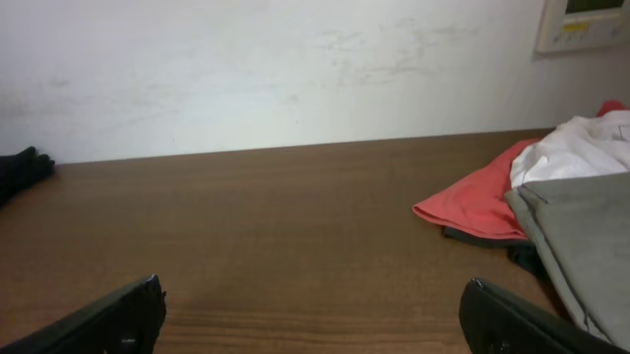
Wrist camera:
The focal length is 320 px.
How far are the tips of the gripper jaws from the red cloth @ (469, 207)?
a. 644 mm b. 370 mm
b.
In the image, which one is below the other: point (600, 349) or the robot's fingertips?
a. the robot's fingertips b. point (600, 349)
b.
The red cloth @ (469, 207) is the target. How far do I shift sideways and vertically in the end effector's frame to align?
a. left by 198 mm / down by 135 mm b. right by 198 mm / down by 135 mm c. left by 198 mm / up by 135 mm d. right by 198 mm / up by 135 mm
b.
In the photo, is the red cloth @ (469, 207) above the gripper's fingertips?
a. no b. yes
b.
